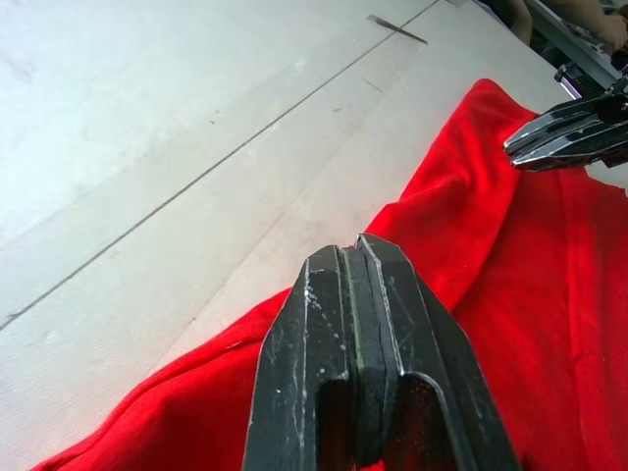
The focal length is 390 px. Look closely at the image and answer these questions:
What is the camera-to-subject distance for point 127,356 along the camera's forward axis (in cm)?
11.2

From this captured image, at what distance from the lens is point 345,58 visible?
27.1 centimetres

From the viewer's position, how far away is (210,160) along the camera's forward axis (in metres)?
0.171

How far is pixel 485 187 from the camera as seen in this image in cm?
23.8

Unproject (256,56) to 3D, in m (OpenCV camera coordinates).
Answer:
(-0.034, -0.105, 0.227)

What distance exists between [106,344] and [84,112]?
99 mm

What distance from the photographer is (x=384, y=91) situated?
0.264 meters

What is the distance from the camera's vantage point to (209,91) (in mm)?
194

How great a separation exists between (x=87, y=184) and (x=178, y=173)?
34 mm

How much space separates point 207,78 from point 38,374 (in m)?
0.154

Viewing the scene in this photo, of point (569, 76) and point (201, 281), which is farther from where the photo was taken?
point (569, 76)

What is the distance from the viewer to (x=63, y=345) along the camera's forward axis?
0.109 m

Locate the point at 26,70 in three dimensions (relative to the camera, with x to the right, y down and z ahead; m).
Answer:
(-0.118, -0.067, 0.155)

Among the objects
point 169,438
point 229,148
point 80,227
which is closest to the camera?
point 169,438

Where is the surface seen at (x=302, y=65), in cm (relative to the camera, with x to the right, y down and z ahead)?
(-0.8, -10.6, 24.2)

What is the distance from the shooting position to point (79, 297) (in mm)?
118

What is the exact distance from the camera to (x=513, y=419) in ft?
0.517

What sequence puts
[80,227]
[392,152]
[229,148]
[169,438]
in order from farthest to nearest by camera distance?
[392,152] → [229,148] → [80,227] → [169,438]

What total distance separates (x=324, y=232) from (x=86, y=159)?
99 mm

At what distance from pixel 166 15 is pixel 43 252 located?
0.516 feet

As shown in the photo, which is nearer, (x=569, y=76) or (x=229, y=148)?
(x=229, y=148)

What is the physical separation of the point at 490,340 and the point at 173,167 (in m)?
0.160

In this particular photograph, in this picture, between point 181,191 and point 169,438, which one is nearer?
point 169,438
